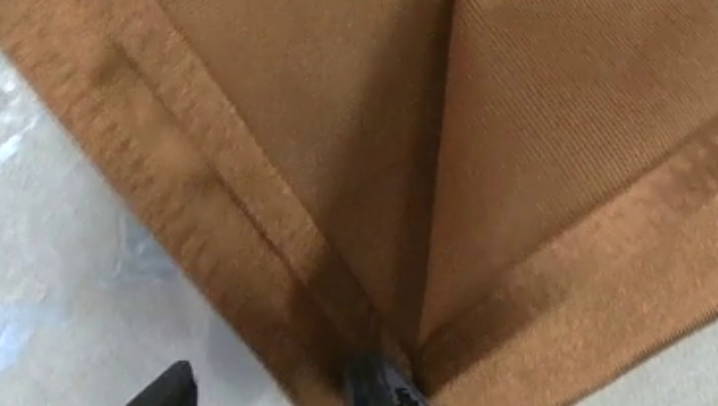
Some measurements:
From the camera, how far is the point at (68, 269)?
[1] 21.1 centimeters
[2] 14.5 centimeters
2
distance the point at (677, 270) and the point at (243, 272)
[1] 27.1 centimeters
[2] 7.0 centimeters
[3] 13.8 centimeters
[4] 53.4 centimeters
2
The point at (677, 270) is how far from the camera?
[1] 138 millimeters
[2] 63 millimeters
1
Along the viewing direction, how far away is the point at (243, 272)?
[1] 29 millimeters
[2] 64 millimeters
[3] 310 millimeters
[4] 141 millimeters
4
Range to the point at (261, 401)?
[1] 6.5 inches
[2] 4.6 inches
1
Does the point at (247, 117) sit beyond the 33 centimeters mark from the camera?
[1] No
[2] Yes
1
